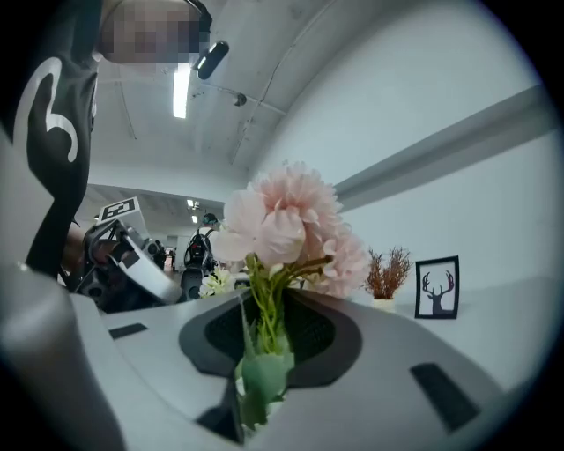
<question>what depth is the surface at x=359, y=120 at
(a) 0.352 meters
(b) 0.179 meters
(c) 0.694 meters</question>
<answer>(c) 0.694 meters</answer>
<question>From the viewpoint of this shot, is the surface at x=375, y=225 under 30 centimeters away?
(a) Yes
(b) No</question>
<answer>(b) No</answer>
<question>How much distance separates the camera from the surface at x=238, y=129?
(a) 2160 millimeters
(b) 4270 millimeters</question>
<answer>(a) 2160 millimeters</answer>
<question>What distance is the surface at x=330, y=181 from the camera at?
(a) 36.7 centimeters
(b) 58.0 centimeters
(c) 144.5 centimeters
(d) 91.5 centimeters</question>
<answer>(d) 91.5 centimeters</answer>
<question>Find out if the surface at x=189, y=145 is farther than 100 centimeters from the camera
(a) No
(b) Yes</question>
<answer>(b) Yes</answer>
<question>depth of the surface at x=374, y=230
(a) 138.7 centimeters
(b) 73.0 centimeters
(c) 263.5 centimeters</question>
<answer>(b) 73.0 centimeters</answer>
